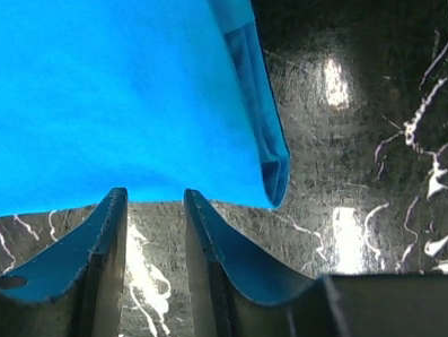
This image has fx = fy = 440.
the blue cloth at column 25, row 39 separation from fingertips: 8.2 cm
